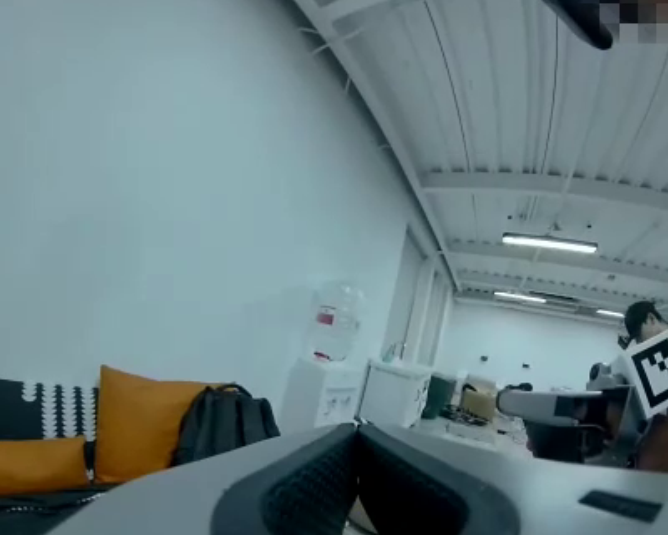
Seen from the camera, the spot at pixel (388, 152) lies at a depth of 7.9 ft.
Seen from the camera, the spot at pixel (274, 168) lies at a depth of 4.3 ft.
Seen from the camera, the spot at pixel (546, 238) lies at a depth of 8.2 ft.
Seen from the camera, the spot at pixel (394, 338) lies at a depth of 10.6 ft.
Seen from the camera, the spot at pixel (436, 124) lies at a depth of 6.6 ft.
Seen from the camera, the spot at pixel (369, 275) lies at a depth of 7.4 ft.
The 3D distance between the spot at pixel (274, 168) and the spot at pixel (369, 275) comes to 4.2 ft.
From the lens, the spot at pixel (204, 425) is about 2.2 ft away.
